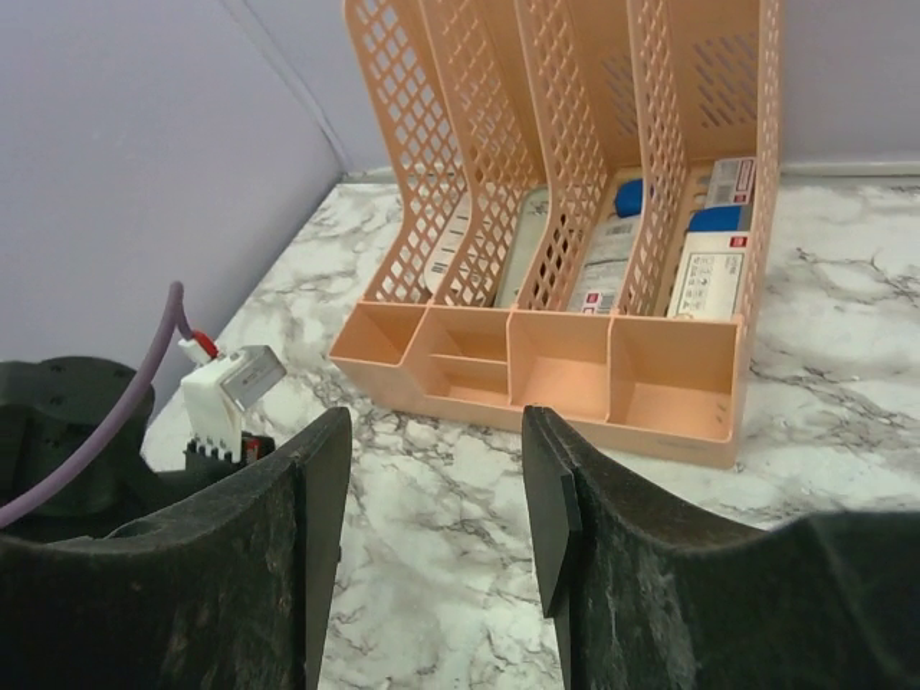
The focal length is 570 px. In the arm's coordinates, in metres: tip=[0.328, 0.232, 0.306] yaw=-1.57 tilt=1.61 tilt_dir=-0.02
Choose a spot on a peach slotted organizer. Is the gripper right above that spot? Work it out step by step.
Peach slotted organizer: at (561, 360)
Where the gripper would land: (633, 663)
Gap right in the picture ≈ -0.006 m
Gap up in the picture ≈ 0.220 m
Picture right, in the arm's axes = (cos(yaw), sin(yaw)) = (cos(-1.57), sin(-1.57)) = (0.001, -1.000)
Picture up, in the arm's axes = (-sin(yaw), cos(yaw)) = (1.000, 0.001)
Move = gap right * picture right + gap up * picture up = -0.006 * (0.001, -1.000) + 0.220 * (1.000, 0.001) = (0.220, 0.006) m
Target = tip + move = (0.328, 0.232) + (0.220, 0.006) = (0.548, 0.238) m
Distance to move = sqrt(0.220^2 + 0.006^2) = 0.220 m
Lined up (within 0.02 m)? 0.220 >= 0.02, so no
